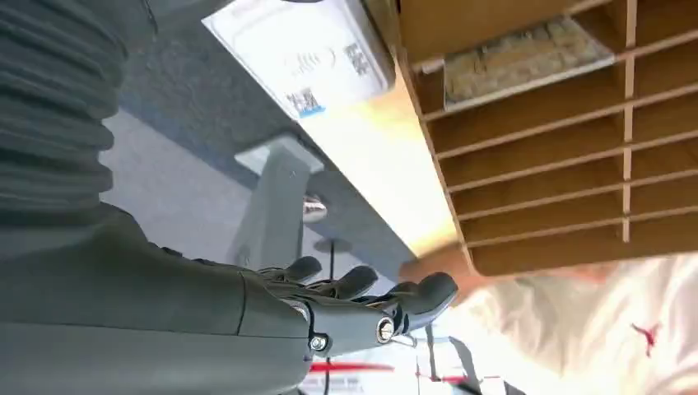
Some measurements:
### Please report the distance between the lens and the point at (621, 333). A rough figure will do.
About 0.62 m.

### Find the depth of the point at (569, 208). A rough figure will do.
About 0.23 m.

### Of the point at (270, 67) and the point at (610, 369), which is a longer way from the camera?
The point at (610, 369).

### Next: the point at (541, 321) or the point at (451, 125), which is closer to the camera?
The point at (451, 125).

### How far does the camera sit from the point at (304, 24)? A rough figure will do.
About 0.20 m.

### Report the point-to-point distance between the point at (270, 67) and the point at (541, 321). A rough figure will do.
About 0.65 m.

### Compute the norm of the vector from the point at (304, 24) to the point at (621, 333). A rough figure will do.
About 0.74 m.

